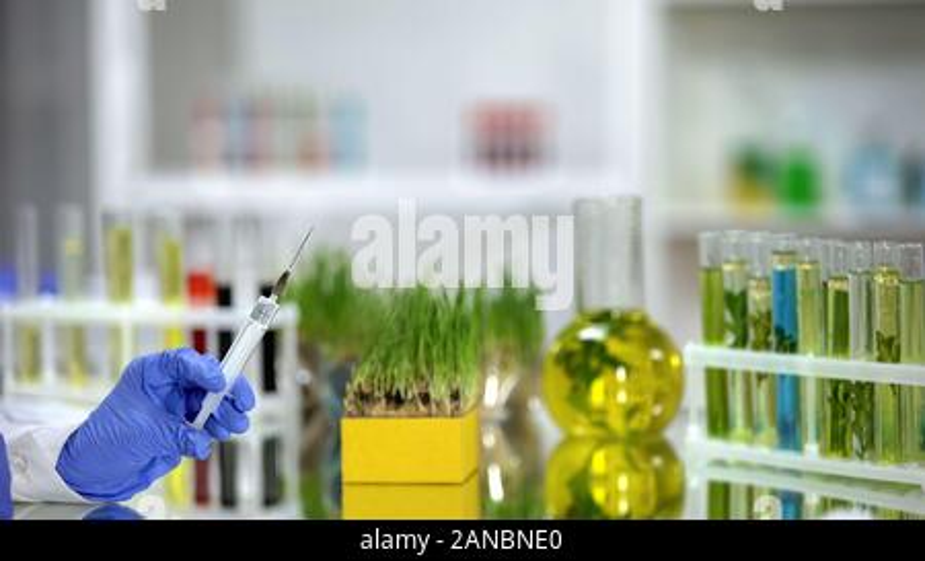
Question: Depth reading at the test tube with yellow liquid at x=72, y=290? (in m) Format: JSON
Answer: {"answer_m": 1.69}

Question: Let me know the depth of the blue latex glove at x=151, y=426. (in m) Format: JSON
Answer: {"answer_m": 1.33}

Question: Point x=149, y=247 or the test tube with green liquid at x=886, y=352, which one's closer? Format: JSON
Answer: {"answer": "test tube with green liquid at x=886, y=352"}

Question: depth from camera for the yellow plastic container at x=410, y=449
(in m) Format: JSON
Answer: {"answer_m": 1.32}

